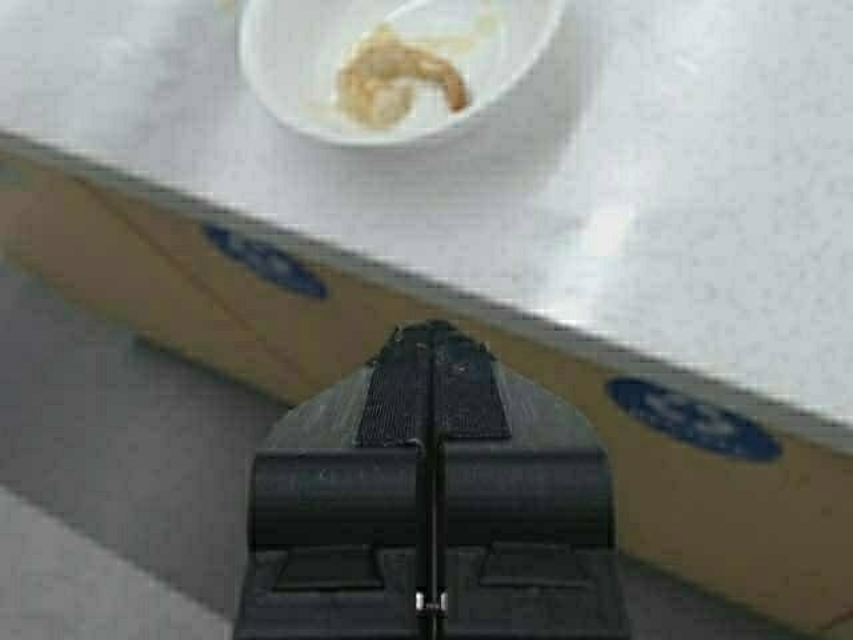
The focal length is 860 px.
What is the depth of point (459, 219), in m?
0.378
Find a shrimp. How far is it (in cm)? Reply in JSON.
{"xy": [375, 96], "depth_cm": 39.7}
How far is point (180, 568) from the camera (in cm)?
117.4
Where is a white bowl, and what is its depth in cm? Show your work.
Position in the image: (295, 40)
Edges: (243, 73), (528, 73)
Apparent size = 528 - 243 = 285 px
True size ≈ 12.4 cm
Depth = focal length × true size / apparent size = 860 × 12.4 / 285 = 37.4 cm
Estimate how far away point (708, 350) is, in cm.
33.3
